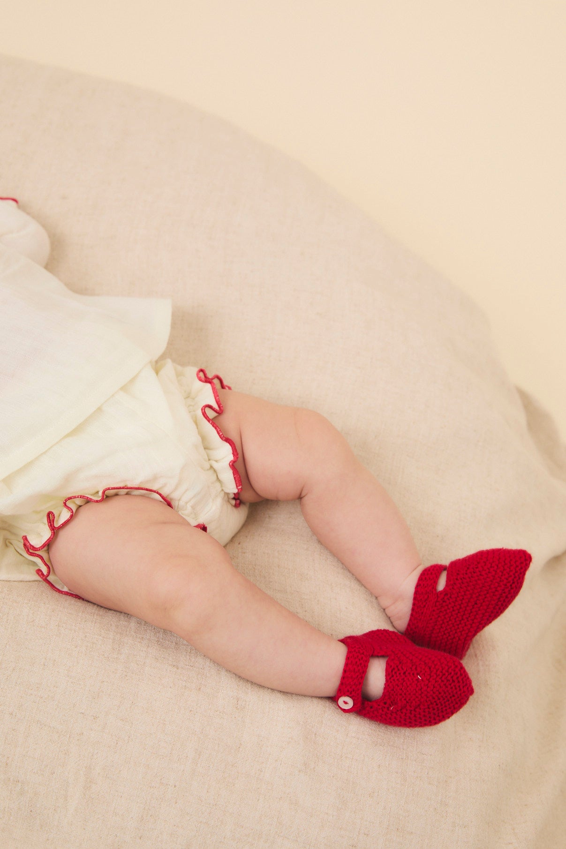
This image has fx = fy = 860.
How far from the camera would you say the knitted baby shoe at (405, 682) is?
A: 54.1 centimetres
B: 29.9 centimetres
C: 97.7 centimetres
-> A
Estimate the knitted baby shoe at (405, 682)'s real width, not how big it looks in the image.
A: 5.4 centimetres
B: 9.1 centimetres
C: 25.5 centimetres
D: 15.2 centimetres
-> A
